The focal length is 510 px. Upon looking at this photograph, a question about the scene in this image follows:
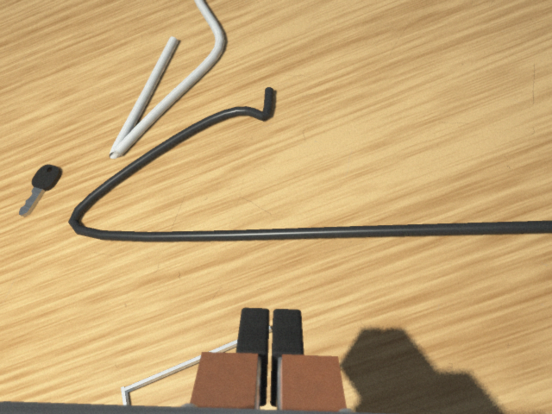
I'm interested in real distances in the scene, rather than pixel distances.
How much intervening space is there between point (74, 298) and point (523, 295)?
0.739 feet

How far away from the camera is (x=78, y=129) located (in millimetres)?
350

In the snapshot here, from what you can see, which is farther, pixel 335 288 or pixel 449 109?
pixel 449 109

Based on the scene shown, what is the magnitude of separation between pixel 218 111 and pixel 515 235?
0.611 feet

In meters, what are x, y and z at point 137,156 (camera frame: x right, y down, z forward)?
(-0.087, -0.032, 0.322)

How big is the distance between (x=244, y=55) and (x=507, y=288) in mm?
220

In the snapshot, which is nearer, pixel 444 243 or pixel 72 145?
pixel 444 243

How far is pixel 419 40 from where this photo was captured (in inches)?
12.11

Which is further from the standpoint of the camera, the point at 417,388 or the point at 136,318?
the point at 136,318

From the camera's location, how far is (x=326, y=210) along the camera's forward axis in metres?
0.27

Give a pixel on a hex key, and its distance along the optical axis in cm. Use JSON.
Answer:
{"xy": [172, 371], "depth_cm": 24.1}

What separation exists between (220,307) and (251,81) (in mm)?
151

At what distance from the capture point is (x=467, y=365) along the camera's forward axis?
211 mm

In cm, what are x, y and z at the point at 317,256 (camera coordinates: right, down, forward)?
(2.1, 2.5, 25.3)

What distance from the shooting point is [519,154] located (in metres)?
0.25

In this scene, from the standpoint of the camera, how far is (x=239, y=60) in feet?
1.12

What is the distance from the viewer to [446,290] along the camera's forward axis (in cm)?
22.8

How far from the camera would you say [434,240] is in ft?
0.79
